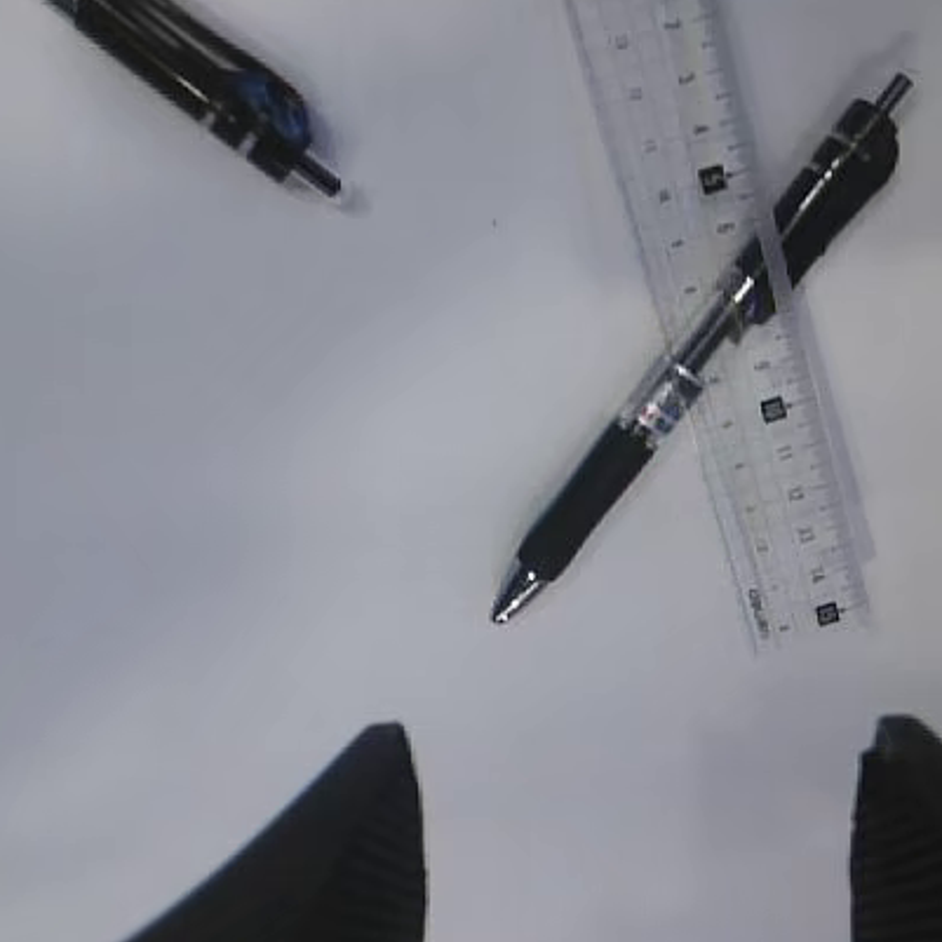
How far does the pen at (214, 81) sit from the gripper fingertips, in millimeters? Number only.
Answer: 159
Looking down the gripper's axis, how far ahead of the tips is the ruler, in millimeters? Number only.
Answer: 152
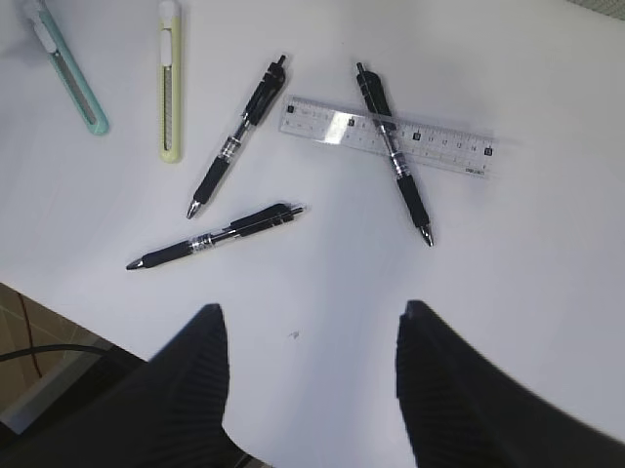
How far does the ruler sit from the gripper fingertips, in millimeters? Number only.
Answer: 254
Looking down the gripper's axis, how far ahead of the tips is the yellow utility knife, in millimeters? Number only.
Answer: 298
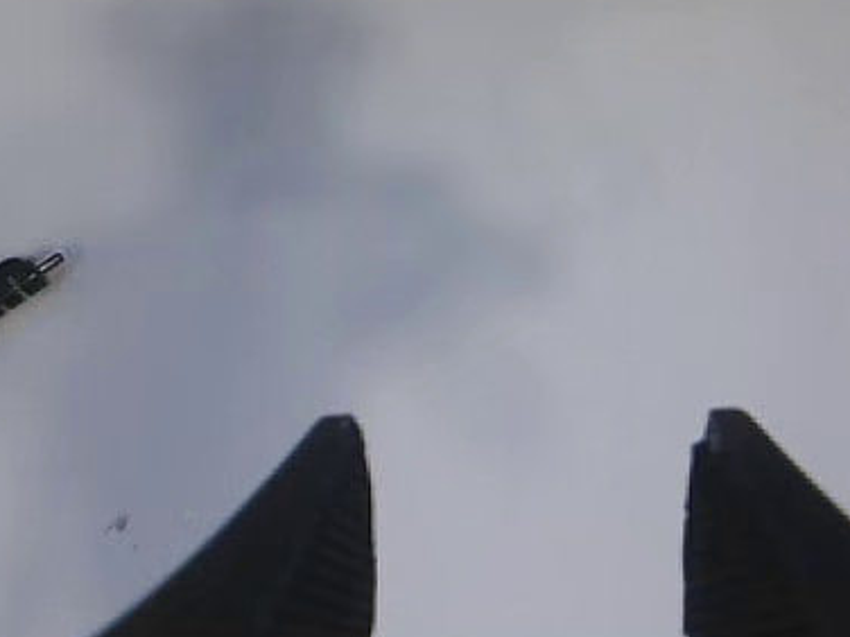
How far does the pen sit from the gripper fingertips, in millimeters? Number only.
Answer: 326
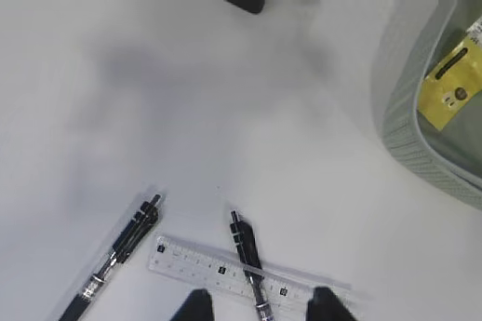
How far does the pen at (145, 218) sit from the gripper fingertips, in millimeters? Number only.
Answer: 239
